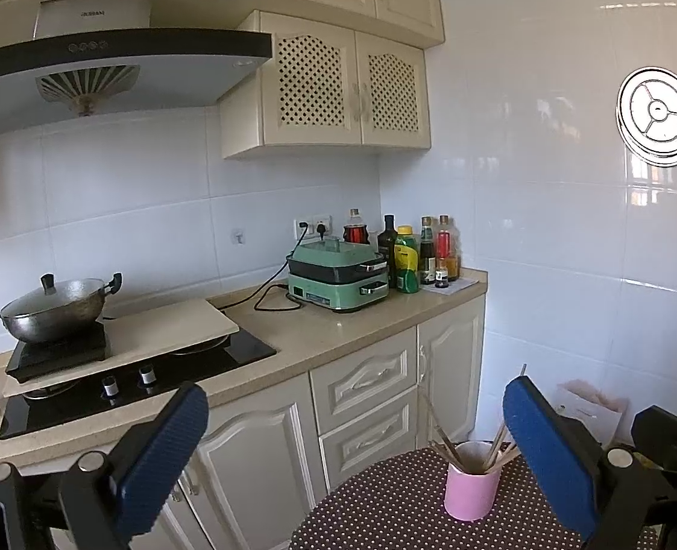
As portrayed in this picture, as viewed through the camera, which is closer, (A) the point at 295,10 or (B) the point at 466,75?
(A) the point at 295,10

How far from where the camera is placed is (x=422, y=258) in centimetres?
139.0

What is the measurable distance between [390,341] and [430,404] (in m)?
0.370

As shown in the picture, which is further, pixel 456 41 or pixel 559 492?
pixel 456 41

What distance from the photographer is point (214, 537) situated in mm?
781

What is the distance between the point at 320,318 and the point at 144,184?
0.735 meters

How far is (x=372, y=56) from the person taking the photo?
3.873 ft

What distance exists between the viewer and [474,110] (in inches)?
48.38

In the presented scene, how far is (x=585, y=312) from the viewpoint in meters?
1.047

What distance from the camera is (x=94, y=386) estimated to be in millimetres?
745

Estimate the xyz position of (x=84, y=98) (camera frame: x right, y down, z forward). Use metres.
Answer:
(-0.683, -0.468, 0.740)

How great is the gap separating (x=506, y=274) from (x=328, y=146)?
78.4cm

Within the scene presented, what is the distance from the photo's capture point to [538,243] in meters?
1.152

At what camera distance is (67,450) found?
0.546 metres

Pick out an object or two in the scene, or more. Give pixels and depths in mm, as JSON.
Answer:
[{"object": "pink cup", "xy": [469, 485], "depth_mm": 437}]

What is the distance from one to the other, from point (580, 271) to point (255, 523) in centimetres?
127.0

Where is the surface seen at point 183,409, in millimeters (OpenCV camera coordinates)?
(-47, 40, 100)

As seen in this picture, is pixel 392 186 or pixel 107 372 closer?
pixel 107 372
